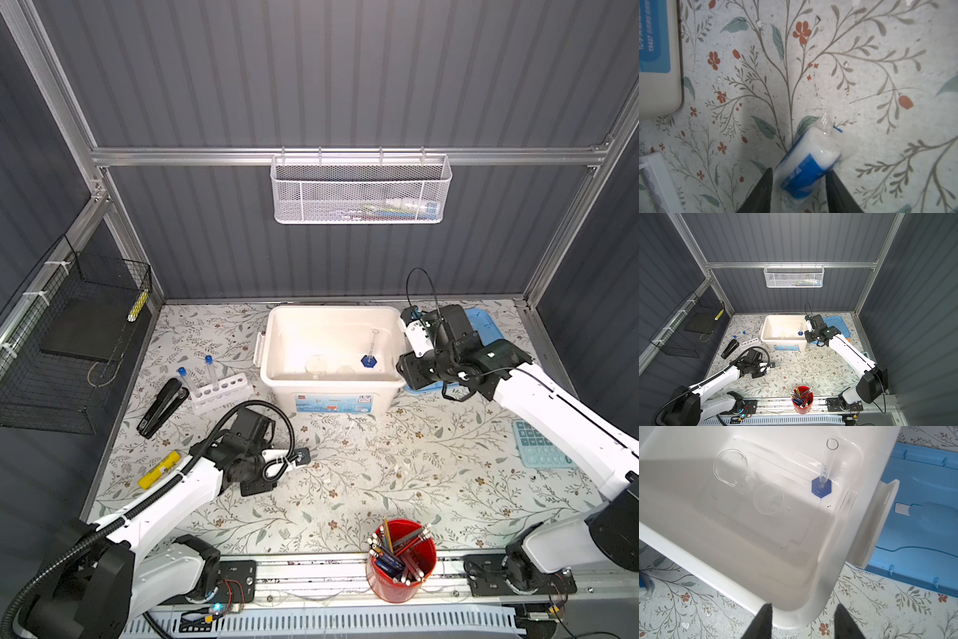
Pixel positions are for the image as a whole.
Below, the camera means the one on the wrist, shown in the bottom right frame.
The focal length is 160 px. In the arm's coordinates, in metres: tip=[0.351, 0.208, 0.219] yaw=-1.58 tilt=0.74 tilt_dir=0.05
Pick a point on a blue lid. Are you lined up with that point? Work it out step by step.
Blue lid: pixel (956, 491)
Going straight down, the gripper lands at: (804, 601)
Error right in the image ≈ 0.286 m
Error up in the image ≈ 0.154 m
Image right, in the arm's axes = (cos(yaw), sin(yaw)) = (cos(-1.58), sin(-1.58)) = (-0.009, -1.000)
Image up, in the arm's axes = (-sin(yaw), cos(yaw)) = (1.000, -0.009)
Move = error right × image right + error up × image up = 0.286 × (-0.009, -1.000) + 0.154 × (1.000, -0.009) = (0.151, -0.287) m
New position = tip + move = (0.351, 0.208) + (0.151, -0.287) = (0.502, -0.079) m
Length of the move = √(0.151² + (-0.287)²) = 0.324 m
Lined up (within 0.02 m)? 0.324 ≥ 0.02, so no
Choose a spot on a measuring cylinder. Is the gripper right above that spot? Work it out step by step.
Measuring cylinder: pixel (826, 463)
Going straight down, the gripper lands at: (804, 601)
Error right in the image ≈ 0.032 m
Error up in the image ≈ 0.161 m
Image right, in the arm's axes = (cos(yaw), sin(yaw)) = (cos(-1.58), sin(-1.58)) = (-0.009, -1.000)
Image up, in the arm's axes = (-sin(yaw), cos(yaw)) = (1.000, -0.009)
Move = error right × image right + error up × image up = 0.032 × (-0.009, -1.000) + 0.161 × (1.000, -0.009) = (0.161, -0.033) m
New position = tip + move = (0.351, 0.208) + (0.161, -0.033) = (0.512, 0.175) m
Length of the move = √(0.161² + (-0.033)²) = 0.164 m
Lined up (within 0.02 m)? 0.164 ≥ 0.02, so no
